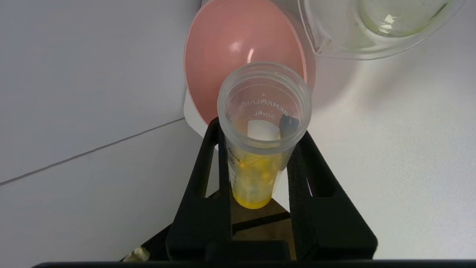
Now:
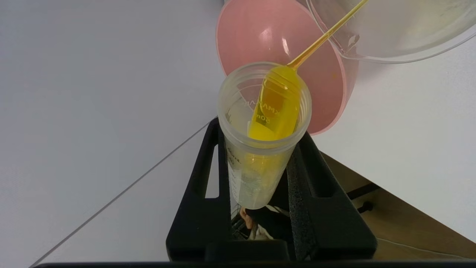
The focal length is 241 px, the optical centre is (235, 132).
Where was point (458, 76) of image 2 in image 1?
[383, 120]
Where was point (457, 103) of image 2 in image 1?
[379, 144]
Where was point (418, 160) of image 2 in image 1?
hidden
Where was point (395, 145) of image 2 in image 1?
hidden
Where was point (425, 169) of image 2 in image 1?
hidden
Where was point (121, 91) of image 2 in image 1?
[61, 51]
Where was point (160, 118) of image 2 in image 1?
[95, 103]
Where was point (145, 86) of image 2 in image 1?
[92, 60]
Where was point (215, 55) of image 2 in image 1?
[175, 63]
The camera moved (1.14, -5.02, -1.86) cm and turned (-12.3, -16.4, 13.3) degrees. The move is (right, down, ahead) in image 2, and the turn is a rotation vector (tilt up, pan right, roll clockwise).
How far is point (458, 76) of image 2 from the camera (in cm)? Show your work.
Match in image 1: (383, 120)
Lens distortion: small
Corrected for the turn = (383, 120) rotated by (12.3, 16.4, -13.3) degrees = (499, 0)
Parallax in y = 0 - 76 = -76 px
Pixels from centre = 0 - 132 = -132 px
Depth = (focal length * move down - pixels from centre * move ahead) / parallax = (241 * (-5.02) - (-132) * (-1.86)) / (-76) = (-1209.82 - 245.52) / (-76) = -1455.34 / (-76) = 19.1 cm
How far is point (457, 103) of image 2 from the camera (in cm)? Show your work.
Match in image 1: (379, 144)
Lens distortion: small
Corrected for the turn = (379, 144) rotated by (12.3, 16.4, -13.3) degrees = (494, 34)
Parallax in y = 34 - 103 = -69 px
Pixels from centre = 34 - 132 = -98 px
Depth = (focal length * move down - pixels from centre * move ahead) / parallax = (241 * (-5.02) - (-98) * (-1.86)) / (-69) = (-1209.82 - 182.28) / (-69) = -1392.1 / (-69) = 20.2 cm
